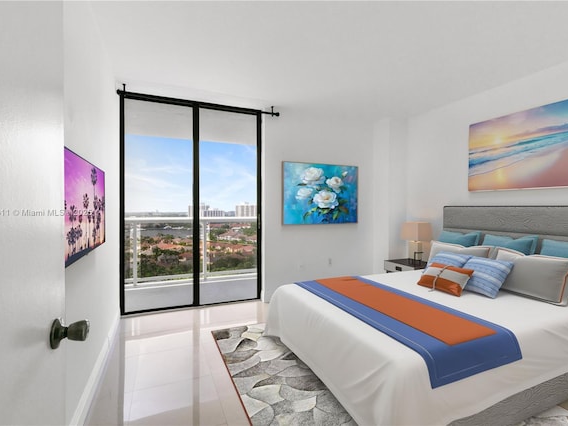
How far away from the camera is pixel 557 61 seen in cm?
288

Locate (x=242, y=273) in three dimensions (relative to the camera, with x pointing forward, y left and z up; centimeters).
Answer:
(447, 60, -88)

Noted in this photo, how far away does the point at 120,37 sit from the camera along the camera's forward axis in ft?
8.34

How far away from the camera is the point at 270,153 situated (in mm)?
4281

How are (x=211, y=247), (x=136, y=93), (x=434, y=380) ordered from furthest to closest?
(x=211, y=247) → (x=136, y=93) → (x=434, y=380)

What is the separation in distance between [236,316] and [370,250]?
2443 millimetres

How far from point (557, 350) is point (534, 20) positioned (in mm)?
2328

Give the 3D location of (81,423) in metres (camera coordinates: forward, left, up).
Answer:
(1.82, 1.20, -1.24)

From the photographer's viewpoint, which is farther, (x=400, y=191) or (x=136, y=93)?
(x=400, y=191)

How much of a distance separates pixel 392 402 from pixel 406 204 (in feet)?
11.9

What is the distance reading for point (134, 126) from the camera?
12.3 ft

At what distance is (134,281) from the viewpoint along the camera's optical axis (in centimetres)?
388

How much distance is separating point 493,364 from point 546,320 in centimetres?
66

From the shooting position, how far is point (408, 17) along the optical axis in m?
2.28

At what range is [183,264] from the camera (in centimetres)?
401

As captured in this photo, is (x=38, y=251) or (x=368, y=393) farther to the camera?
(x=368, y=393)

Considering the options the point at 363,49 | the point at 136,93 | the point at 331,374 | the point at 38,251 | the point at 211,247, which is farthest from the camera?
the point at 211,247

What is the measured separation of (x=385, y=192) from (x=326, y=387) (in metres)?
3.22

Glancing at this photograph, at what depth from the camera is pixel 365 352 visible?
5.82 feet

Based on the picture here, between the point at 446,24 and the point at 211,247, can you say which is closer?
the point at 446,24

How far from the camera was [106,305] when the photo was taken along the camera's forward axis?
109 inches

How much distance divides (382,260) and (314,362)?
285 cm

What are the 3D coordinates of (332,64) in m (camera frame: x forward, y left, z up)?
(3.01, -0.47, 1.45)
